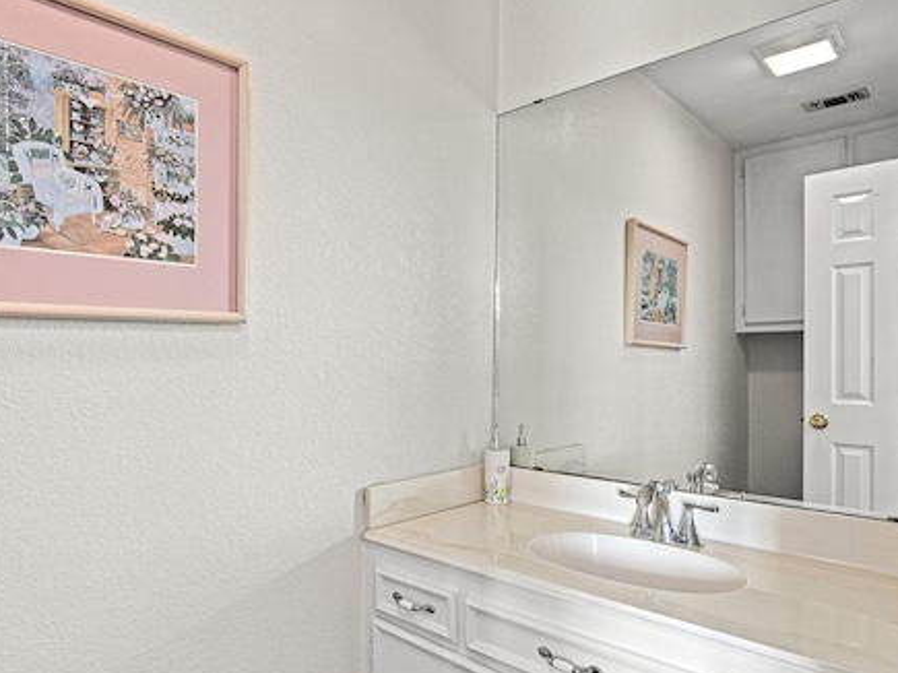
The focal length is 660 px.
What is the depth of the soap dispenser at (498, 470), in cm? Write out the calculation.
Edges: (495, 425), (494, 504)
True size ≈ 23.2 cm
Size in pixels = sqrt((495 - 494)^2 + (504 - 425)^2) = 79 px
Distance from the camera = focal length * true size / size in pixels = 660 * 23.2 / 79 = 193.8 cm
